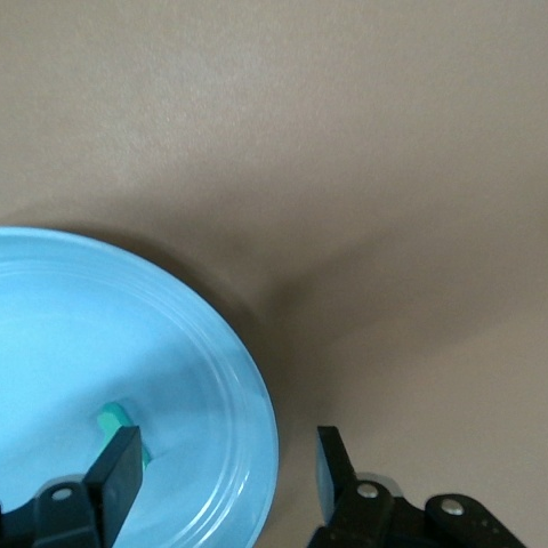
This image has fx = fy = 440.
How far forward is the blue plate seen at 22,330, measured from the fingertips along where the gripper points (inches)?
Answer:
1.0 in
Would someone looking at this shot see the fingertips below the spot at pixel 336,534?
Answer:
No
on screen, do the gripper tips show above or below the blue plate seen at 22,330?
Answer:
Below
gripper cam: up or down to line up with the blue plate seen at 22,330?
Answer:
Up
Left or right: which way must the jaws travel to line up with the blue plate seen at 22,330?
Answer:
Left
